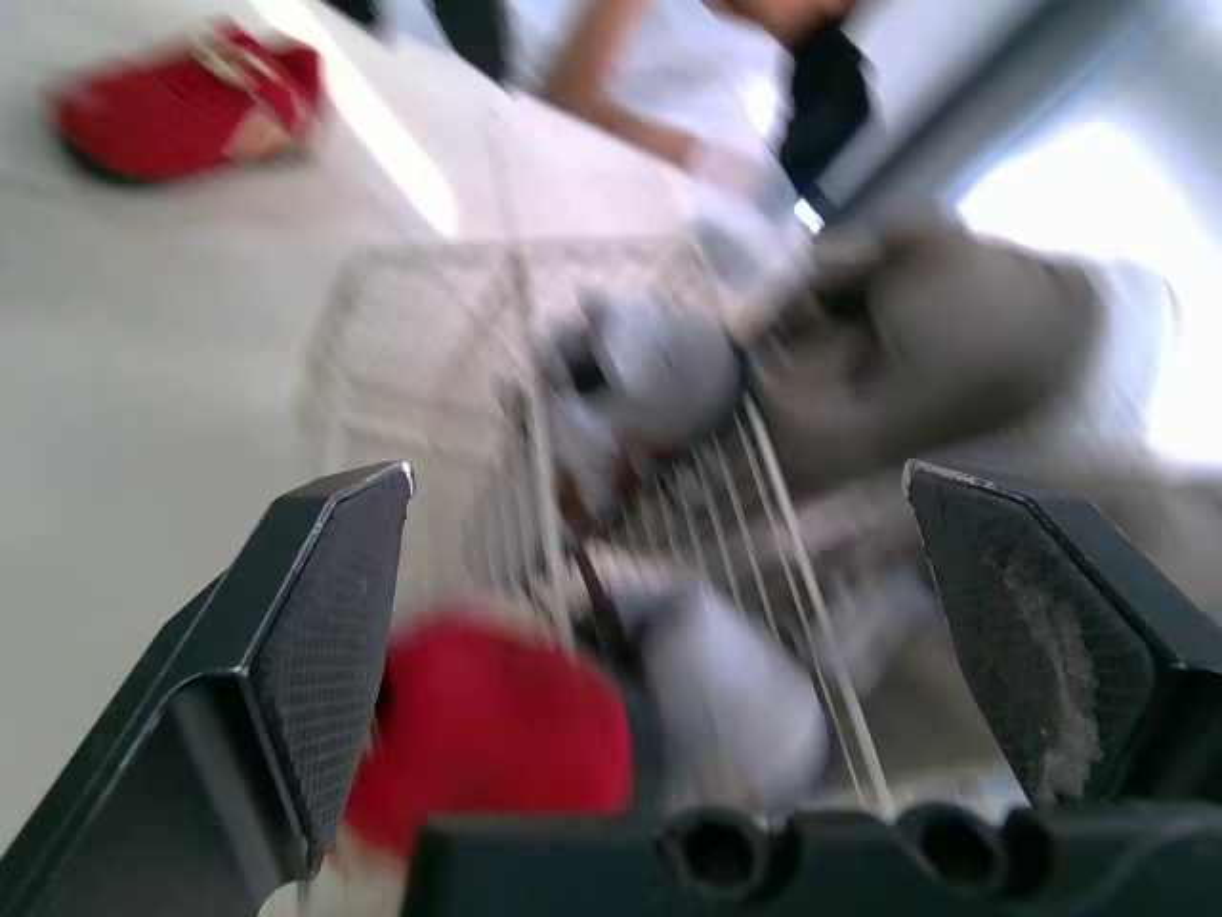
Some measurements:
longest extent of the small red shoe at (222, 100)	15 centimeters.
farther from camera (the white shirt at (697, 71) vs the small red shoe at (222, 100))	The white shirt.
